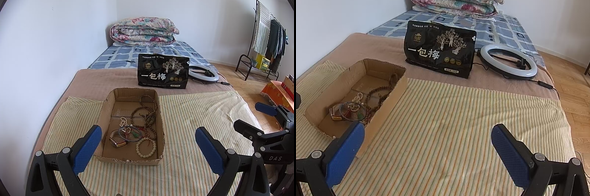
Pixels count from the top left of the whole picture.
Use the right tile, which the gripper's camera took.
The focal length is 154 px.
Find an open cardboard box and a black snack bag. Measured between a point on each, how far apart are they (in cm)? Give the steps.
Open cardboard box: at (390, 102), depth ≈ 34.3 cm
Black snack bag: at (439, 52), depth ≈ 48.5 cm
Gap in the image plane ≈ 18.6 cm
Depth gap = 48.5 - 34.3 = 14.2 cm
Total distance = sqrt(gap in the image plane^2 + depth gap^2) = sqrt(18.6^2 + 14.2^2) = 23.4 cm
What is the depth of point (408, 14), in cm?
113.4
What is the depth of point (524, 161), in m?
0.061
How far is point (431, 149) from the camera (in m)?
0.292
